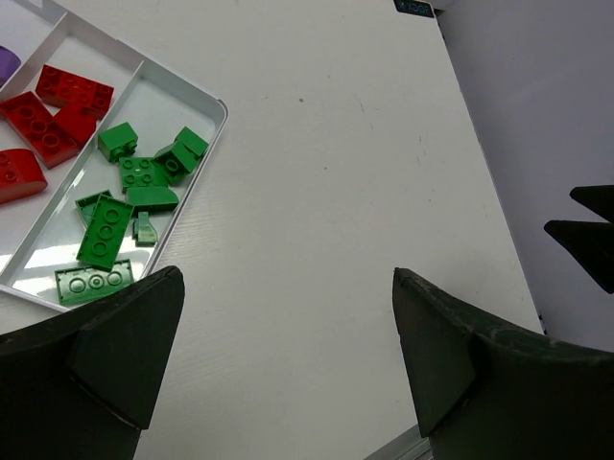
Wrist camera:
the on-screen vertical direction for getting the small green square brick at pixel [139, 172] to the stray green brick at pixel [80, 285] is down
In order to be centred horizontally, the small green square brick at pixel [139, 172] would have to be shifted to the right.
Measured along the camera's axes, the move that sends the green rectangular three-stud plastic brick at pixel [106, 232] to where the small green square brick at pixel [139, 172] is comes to 0.7 inches right, 2.4 inches up and 1.3 inches forward.
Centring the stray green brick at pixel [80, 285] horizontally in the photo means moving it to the right.
